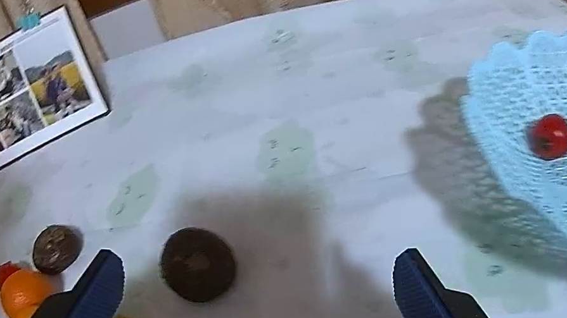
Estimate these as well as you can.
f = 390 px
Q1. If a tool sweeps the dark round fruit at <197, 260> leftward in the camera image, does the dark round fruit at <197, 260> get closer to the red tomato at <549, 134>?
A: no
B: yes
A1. A

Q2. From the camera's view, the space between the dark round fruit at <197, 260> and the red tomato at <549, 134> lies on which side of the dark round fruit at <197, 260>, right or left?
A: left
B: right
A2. B

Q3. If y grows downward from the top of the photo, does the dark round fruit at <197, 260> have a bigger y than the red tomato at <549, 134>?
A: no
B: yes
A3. B

